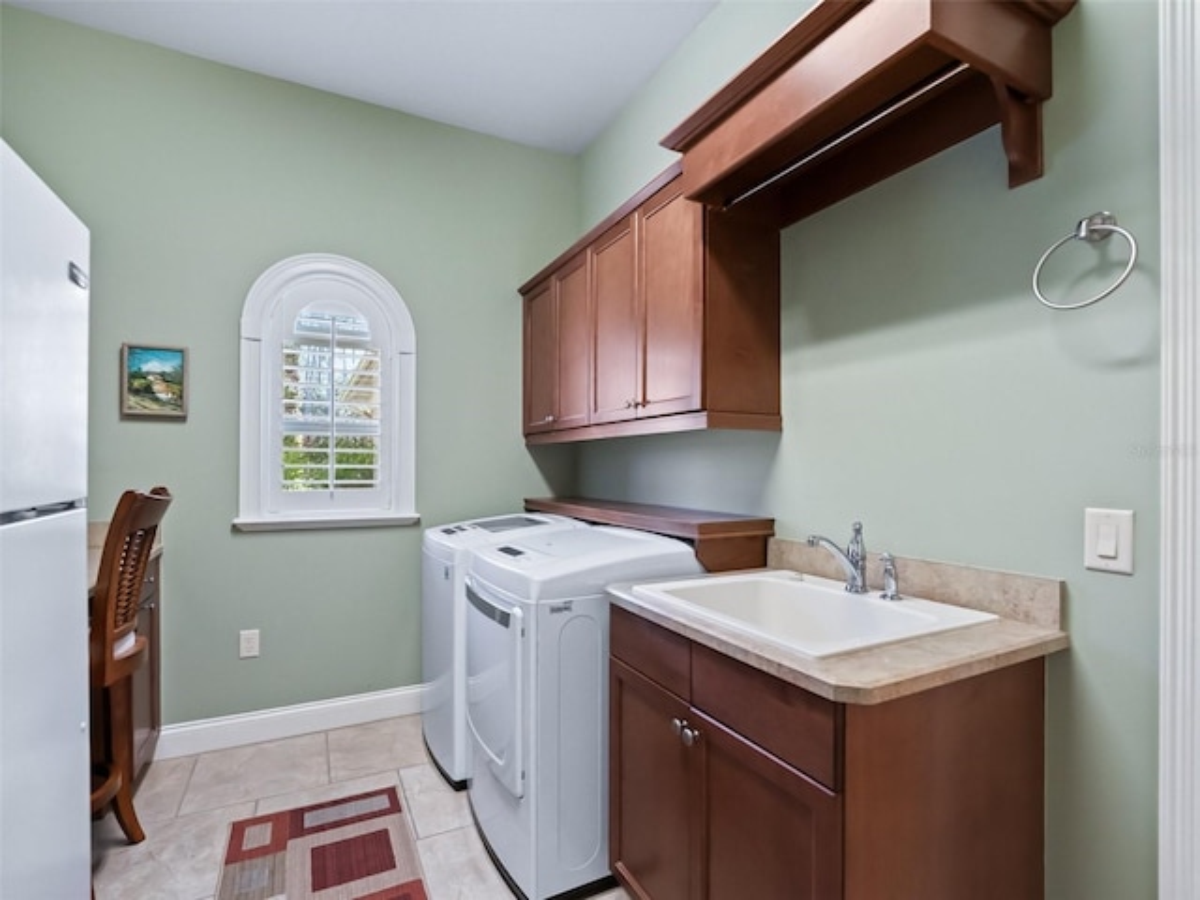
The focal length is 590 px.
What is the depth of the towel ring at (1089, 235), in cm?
116.4
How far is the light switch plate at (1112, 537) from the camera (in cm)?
115.8
